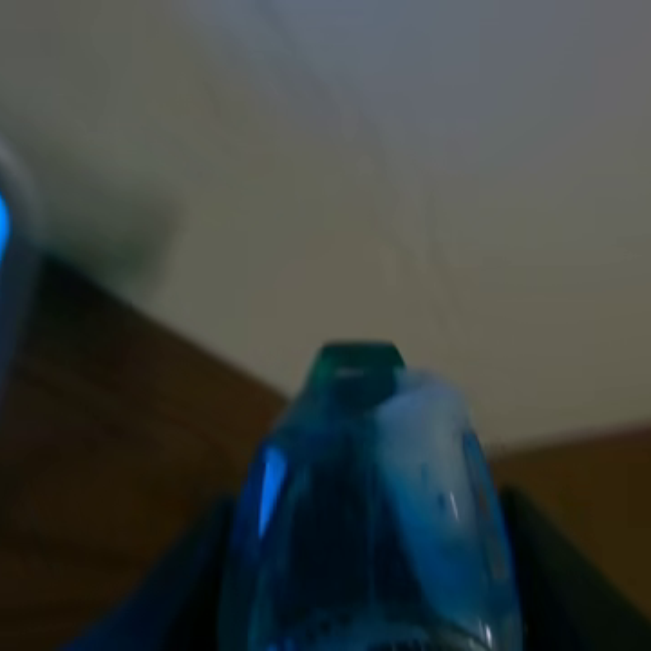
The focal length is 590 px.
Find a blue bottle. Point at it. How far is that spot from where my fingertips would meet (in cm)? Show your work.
Where the fingertips would meet: pixel (356, 538), depth ≈ 9.5 cm
Blue bottle: pixel (369, 570), depth ≈ 6.8 cm
Forward = object depth − fingertip depth = 6.8 − 9.5 = -2.7 cm
Right of the fingertips ≈ 0.2 cm
Down from the fingertips ≈ -0.6 cm
Distance = √(forward² + right² + down²) = √((-2.7)² + 0.2² + (-0.6)²) = 2.8 cm
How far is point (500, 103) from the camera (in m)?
0.194
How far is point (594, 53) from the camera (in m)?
0.184
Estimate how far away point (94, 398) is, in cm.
25.9
